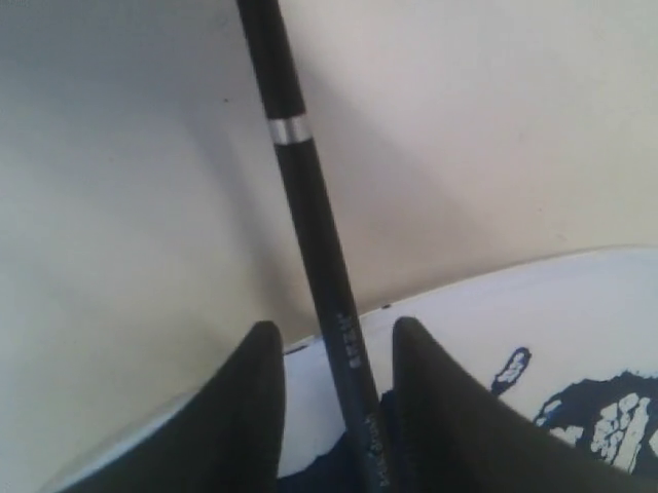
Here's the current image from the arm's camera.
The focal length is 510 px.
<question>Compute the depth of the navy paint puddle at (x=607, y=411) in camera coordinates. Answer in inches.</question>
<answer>7.7 inches.</answer>
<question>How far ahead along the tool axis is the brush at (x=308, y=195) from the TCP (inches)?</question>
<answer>0.7 inches.</answer>
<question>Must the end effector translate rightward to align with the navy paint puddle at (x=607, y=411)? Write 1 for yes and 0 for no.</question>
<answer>1</answer>
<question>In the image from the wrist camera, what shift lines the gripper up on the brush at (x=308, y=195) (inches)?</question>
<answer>Left by 0.2 inches, then up by 1.5 inches.</answer>
